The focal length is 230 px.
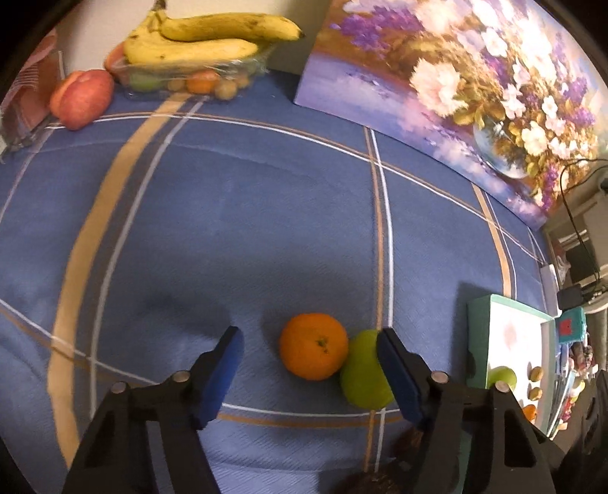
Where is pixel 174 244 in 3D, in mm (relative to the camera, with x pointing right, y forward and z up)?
(-85, 132, 15)

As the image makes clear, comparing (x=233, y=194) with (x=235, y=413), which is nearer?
(x=235, y=413)

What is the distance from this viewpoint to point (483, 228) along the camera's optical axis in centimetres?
24.2

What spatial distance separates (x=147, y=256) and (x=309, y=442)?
0.16 meters

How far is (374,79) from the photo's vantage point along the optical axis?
185mm

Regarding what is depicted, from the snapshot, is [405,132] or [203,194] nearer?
[203,194]

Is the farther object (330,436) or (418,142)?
(418,142)

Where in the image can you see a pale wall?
(95,22)

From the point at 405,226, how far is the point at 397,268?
4.4cm

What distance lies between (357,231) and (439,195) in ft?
0.46

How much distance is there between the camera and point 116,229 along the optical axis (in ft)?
0.40

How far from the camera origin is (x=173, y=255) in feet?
0.43

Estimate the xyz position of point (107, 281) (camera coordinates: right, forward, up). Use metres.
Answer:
(-0.129, 0.110, -0.009)

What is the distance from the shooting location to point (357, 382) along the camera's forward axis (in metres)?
0.11

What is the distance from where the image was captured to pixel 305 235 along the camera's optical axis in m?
0.16

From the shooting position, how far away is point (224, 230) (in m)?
0.14

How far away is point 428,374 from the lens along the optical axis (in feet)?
0.24

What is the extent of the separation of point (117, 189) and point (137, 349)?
0.12 meters

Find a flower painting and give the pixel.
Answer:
[474, 83]
